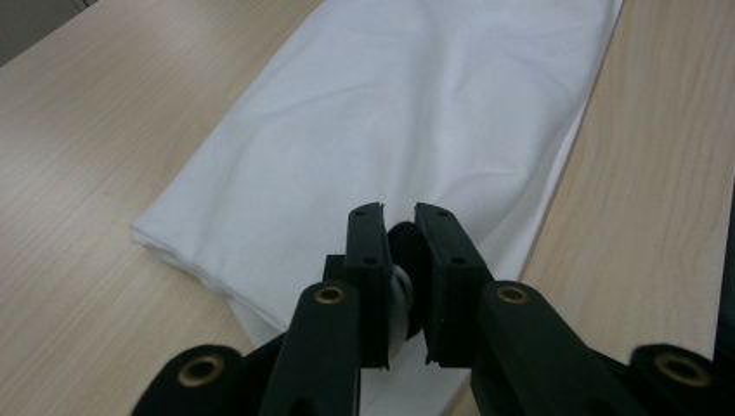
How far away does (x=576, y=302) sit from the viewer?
0.410ft

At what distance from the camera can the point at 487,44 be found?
8.35 inches

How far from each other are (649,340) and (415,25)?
0.671 ft

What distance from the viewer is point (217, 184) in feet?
0.641

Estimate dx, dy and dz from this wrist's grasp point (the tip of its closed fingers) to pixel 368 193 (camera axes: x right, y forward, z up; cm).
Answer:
(-0.9, 5.7, 1.4)

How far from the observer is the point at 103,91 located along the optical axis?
0.987 feet

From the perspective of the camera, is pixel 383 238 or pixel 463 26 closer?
pixel 383 238

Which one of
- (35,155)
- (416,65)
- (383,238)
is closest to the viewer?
(383,238)

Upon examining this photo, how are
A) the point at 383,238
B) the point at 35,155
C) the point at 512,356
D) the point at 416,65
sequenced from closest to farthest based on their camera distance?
the point at 512,356, the point at 383,238, the point at 416,65, the point at 35,155

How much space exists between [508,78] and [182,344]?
0.195 m

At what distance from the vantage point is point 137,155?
0.237m

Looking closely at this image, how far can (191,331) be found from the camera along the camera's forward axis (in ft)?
0.504

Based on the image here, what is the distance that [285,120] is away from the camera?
20.8 centimetres

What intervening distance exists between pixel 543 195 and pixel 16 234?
28.6 centimetres

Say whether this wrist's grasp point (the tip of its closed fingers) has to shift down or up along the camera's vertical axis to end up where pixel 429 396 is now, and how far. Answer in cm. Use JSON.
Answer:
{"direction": "down", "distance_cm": 5.2}

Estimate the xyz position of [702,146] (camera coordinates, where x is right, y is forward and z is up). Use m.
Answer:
(0.132, 0.147, 0.024)

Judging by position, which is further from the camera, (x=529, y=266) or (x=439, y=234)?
(x=529, y=266)

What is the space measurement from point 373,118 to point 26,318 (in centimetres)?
19.5

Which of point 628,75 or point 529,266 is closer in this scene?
point 529,266

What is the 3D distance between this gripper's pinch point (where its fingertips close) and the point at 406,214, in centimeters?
4.9

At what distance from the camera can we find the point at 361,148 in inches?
7.22

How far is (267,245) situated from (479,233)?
0.295 ft

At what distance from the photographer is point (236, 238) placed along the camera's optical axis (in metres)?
0.172

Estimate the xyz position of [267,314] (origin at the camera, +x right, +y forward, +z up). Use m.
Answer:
(-0.038, 0.142, -0.040)

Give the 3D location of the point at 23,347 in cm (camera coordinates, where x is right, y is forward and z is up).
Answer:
(-15.7, 17.0, -6.3)

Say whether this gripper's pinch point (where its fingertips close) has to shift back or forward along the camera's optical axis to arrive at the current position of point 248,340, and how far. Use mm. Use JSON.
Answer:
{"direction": "forward", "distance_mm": 23}

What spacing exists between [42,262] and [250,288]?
134mm
